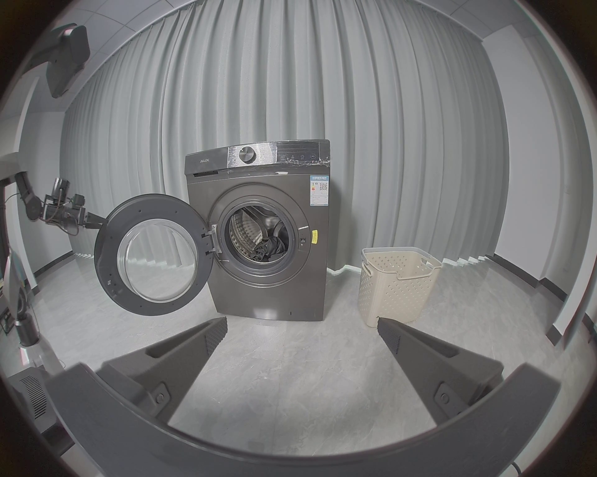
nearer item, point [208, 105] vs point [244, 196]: point [244, 196]
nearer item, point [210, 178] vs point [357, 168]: point [210, 178]
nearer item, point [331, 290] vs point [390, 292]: point [390, 292]
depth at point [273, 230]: 36.4 inches
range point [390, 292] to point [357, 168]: 33.3 inches
